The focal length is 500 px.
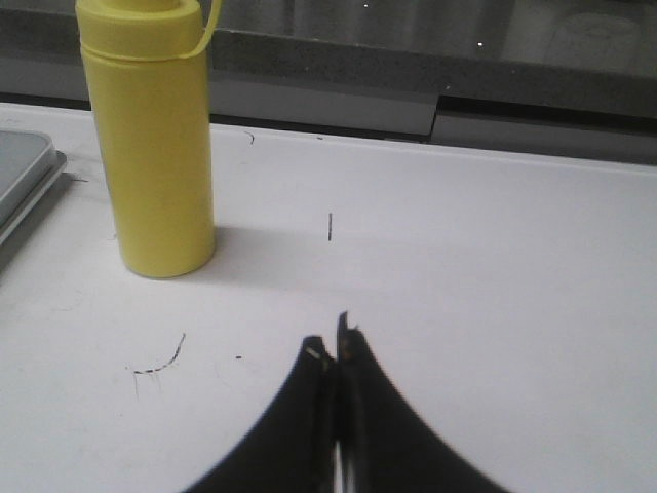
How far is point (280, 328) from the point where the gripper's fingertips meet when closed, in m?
0.20

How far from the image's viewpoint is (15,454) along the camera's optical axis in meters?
0.23

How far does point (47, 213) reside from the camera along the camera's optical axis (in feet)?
1.24

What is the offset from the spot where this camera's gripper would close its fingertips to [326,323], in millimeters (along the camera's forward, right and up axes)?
(198, -2, -23)

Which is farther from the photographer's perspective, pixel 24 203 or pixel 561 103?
pixel 561 103

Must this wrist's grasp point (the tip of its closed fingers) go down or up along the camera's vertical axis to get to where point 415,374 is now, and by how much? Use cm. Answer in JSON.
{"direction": "down", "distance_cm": 4.8}

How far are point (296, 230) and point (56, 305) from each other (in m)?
0.17

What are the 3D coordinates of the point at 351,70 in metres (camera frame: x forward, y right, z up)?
(0.485, 0.025, 0.157)

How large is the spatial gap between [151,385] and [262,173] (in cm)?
23.2

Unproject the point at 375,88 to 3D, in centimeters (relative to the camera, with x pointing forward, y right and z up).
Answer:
(49.9, 4.9, 14.3)

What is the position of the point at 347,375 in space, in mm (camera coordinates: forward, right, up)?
(92, 4, -26)

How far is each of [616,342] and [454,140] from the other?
0.907 feet

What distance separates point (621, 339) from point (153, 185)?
0.30m

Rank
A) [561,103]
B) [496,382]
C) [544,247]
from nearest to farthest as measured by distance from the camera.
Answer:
[496,382], [544,247], [561,103]

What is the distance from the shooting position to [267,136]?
0.51 metres

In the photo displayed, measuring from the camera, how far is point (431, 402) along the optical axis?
10.84 inches

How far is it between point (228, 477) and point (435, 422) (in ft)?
0.73

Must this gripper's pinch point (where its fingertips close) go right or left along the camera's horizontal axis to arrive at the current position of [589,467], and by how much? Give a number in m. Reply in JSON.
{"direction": "right", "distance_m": 0.128}

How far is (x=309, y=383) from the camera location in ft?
0.29

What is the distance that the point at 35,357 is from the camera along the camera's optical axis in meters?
0.27

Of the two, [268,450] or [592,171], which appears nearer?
[268,450]

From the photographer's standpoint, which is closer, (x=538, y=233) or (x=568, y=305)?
(x=568, y=305)

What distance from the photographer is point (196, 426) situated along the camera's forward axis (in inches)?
9.90

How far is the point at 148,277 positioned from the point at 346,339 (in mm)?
249

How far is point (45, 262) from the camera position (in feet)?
1.10

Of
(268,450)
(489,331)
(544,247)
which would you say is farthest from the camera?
(544,247)

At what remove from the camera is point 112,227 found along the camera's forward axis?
370 millimetres
